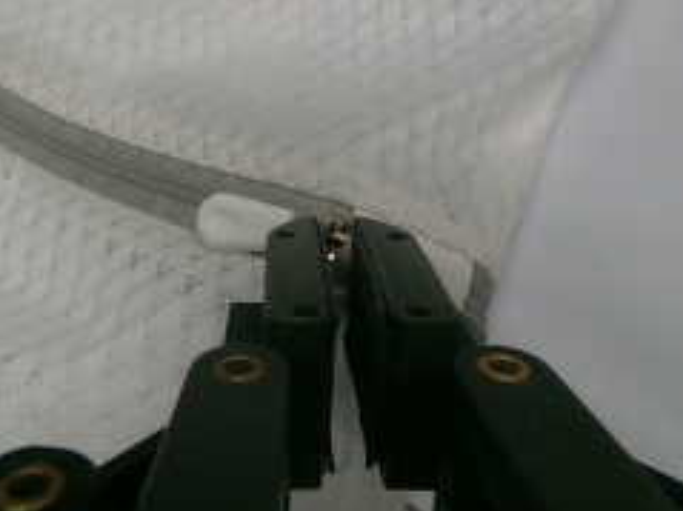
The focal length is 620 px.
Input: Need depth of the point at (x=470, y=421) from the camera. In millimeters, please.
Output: 66 mm.
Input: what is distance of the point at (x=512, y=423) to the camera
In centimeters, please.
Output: 6.3 cm.
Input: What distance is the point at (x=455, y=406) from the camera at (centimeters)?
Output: 7.0 cm.
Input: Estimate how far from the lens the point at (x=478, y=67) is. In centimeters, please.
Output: 15.1 cm.
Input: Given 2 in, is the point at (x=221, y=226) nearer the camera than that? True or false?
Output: False.
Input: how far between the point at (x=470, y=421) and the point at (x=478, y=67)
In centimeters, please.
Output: 10.6 cm.
